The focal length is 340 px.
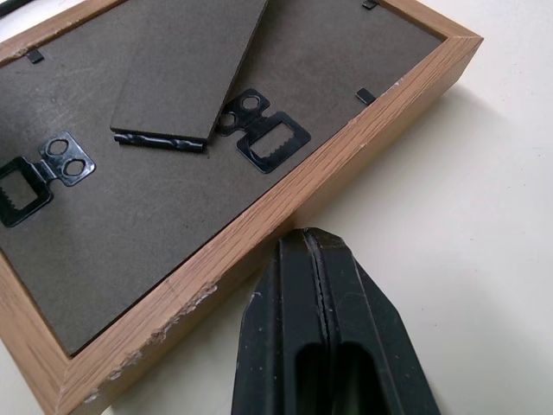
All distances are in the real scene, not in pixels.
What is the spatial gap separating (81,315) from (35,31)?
0.120 metres

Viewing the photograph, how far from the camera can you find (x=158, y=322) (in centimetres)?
7.7

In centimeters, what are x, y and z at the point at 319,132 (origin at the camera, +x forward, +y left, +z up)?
(10.1, -1.4, 2.2)

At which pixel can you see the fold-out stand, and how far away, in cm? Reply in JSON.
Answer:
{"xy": [187, 66], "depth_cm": 11.1}

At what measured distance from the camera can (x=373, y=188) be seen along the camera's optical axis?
4.70 inches

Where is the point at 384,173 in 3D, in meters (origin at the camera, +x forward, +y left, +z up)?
(0.122, -0.040, 0.012)

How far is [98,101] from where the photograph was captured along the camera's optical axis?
0.112m

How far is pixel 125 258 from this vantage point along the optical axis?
0.276 ft

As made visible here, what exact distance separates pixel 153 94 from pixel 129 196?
0.036m

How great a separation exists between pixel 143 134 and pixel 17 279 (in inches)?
2.00

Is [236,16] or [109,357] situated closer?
[109,357]

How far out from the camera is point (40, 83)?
120 millimetres

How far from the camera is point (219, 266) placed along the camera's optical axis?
8.2cm

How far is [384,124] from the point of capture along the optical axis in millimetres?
101

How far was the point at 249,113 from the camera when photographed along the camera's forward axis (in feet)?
0.345

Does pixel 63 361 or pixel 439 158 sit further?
pixel 439 158

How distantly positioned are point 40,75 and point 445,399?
165mm
